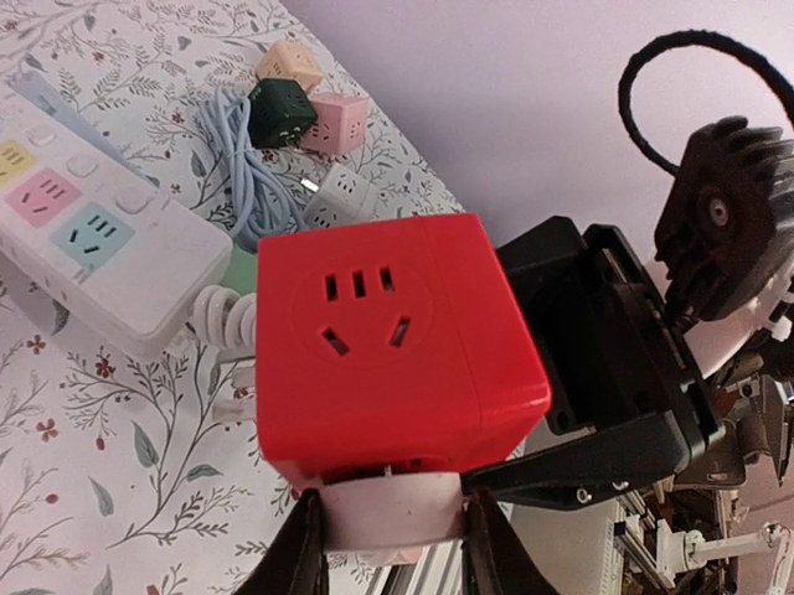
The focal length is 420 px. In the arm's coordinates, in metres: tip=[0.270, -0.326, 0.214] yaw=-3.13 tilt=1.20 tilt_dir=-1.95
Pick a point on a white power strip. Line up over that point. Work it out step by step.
White power strip: pixel (117, 251)
Where the gripper would land: (394, 510)
Offset right in the image: about -0.078 m
Offset up in the image: about 0.102 m
Image right, in the arm's axes = (cos(yaw), sin(yaw)) = (cos(-3.13), sin(-3.13)) = (-1.000, -0.012)
Image up, in the arm's axes = (-sin(yaw), cos(yaw)) = (0.012, -1.000)
Move = offset right * image right + offset up * image up = -0.078 * (-1.000, -0.012) + 0.102 * (0.012, -1.000) = (0.079, -0.101) m
Goal = tip + move = (0.270, -0.326) + (0.079, -0.101) = (0.349, -0.427) m
Length of the move = sqrt(0.079^2 + (-0.101)^2) = 0.128 m
Lined up already (within 0.02 m)? 0.128 >= 0.02, so no
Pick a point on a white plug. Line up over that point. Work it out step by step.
White plug: pixel (343, 201)
Where the gripper would land: (394, 510)
Offset right in the image: about 0.081 m (as if seen from straight overhead; perspective puts the point's pixel left of the landing spot)
Offset up in the image: about 0.280 m
Image right, in the arm's axes = (cos(yaw), sin(yaw)) = (cos(-3.13), sin(-3.13)) = (-1.000, -0.012)
Image up, in the arm's axes = (-sin(yaw), cos(yaw)) = (0.012, -1.000)
Move = offset right * image right + offset up * image up = 0.081 * (-1.000, -0.012) + 0.280 * (0.012, -1.000) = (-0.078, -0.281) m
Goal = tip + move = (0.270, -0.326) + (-0.078, -0.281) = (0.192, -0.607) m
Length of the move = sqrt((-0.078)^2 + (-0.281)^2) = 0.292 m
Lined up already (within 0.02 m)? 0.292 >= 0.02, so no
